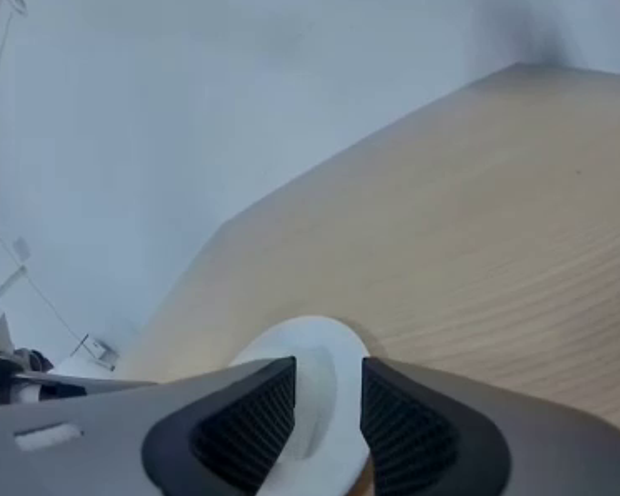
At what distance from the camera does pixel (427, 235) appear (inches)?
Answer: 8.4 in, roughly.
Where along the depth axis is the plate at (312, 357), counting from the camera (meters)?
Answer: About 0.180 m from the camera.
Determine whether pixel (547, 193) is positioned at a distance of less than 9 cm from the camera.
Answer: No
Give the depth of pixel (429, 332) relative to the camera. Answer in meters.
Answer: About 0.148 m from the camera.
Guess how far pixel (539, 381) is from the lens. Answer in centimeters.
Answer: It's about 8.6 cm away.
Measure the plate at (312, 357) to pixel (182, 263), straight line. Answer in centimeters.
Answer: Close to 93.5 cm.
